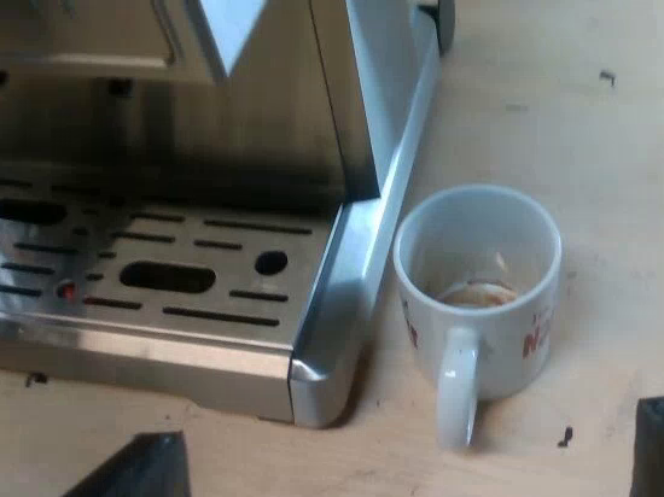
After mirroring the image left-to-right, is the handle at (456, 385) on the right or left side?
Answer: Left
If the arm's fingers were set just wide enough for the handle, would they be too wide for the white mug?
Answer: No
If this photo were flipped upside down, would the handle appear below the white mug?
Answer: No
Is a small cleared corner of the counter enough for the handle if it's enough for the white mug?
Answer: Yes
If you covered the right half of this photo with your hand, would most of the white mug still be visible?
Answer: No
